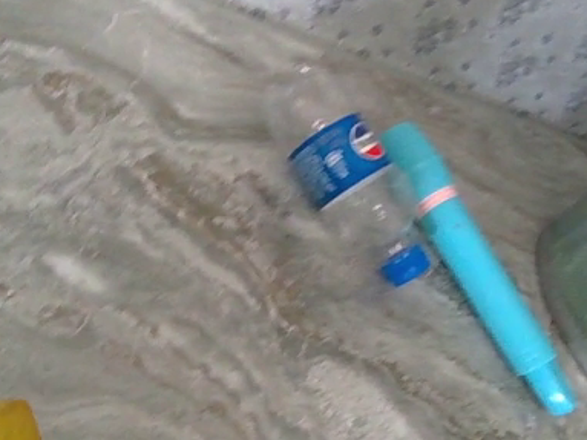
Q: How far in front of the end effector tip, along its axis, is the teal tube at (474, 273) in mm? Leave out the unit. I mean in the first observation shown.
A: 297
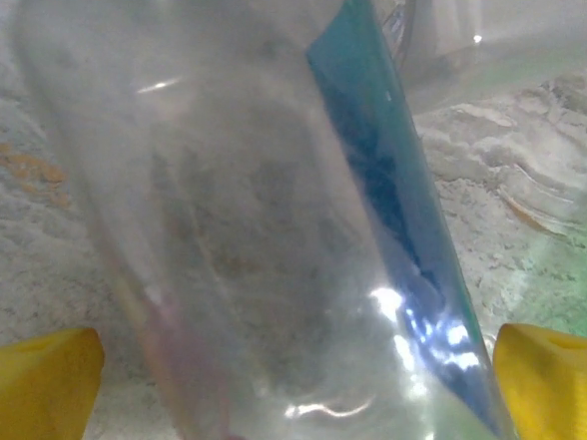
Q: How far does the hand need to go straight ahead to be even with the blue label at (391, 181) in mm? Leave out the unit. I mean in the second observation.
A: 30
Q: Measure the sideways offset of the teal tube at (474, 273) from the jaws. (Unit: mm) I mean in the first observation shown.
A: 99 right
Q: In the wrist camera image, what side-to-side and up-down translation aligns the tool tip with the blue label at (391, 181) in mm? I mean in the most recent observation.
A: 26 right, then 31 up
